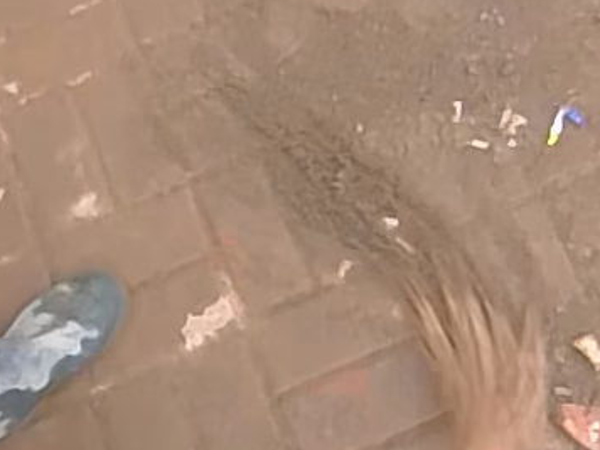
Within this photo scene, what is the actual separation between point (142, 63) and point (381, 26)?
1.128ft

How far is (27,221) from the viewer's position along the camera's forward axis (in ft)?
4.279

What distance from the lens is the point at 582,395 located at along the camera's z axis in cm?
113.8

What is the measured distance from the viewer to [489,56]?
1.295 metres

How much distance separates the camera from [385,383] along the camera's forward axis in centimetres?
117.1

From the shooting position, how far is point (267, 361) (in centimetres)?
122.0

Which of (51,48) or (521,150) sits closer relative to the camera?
(521,150)

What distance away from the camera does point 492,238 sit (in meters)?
1.213

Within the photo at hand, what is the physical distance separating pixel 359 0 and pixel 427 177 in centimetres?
28.9

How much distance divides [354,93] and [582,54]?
324 millimetres

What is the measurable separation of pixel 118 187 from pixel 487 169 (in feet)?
1.653

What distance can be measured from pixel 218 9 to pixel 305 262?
1.324 ft

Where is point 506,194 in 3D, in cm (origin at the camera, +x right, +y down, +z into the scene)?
(27.7, -4.1, 123.6)

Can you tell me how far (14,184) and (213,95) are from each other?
0.975ft

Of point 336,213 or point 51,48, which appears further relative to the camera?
point 51,48

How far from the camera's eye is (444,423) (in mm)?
1129

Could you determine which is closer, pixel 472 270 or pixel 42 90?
pixel 472 270

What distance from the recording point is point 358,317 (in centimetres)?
120.7

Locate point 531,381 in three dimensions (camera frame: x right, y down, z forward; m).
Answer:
(0.273, 0.185, 1.082)

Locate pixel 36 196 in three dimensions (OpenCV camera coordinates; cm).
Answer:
(-35.8, -3.9, 131.1)

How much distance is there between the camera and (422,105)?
4.211ft
